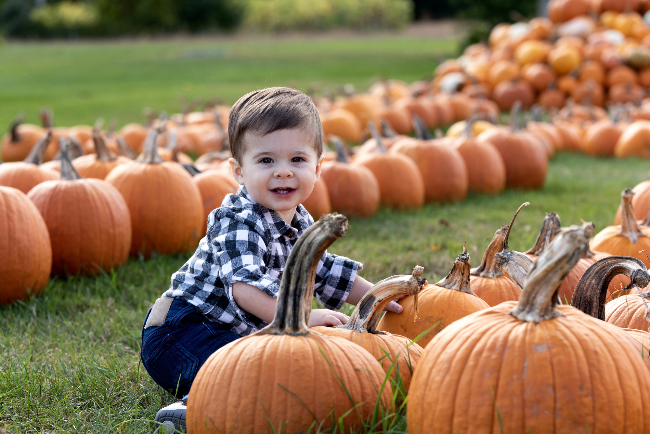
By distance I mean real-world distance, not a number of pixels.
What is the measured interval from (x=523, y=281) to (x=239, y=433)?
0.95 meters

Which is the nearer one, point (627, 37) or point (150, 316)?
point (150, 316)

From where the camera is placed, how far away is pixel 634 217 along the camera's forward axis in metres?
3.10

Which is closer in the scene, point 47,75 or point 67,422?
point 67,422

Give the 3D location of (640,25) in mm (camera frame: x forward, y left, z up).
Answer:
(12828, -6401, 3892)

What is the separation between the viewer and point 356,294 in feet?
8.44

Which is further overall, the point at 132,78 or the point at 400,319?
the point at 132,78

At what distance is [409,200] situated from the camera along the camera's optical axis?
565 centimetres

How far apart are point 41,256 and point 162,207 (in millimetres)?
937

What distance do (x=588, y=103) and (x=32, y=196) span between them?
9.10m

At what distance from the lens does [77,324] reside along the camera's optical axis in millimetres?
3115

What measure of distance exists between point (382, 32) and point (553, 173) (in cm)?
4610

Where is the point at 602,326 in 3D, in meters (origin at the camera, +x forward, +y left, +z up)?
(1.58, -0.69, -0.27)

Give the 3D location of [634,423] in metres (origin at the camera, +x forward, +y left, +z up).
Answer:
(1.48, -0.72, -0.48)

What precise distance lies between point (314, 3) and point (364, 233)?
49.0m

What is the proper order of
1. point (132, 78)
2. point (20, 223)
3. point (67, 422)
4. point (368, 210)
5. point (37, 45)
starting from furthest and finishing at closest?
1. point (37, 45)
2. point (132, 78)
3. point (368, 210)
4. point (20, 223)
5. point (67, 422)

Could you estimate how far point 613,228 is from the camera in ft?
10.7

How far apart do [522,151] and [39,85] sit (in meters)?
18.6

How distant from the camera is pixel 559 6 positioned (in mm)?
13914

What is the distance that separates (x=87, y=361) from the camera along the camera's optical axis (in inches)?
103

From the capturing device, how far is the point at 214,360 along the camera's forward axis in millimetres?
1743

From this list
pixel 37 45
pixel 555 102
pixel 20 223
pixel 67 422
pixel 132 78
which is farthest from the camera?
pixel 37 45

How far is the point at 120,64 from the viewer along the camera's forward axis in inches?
1101
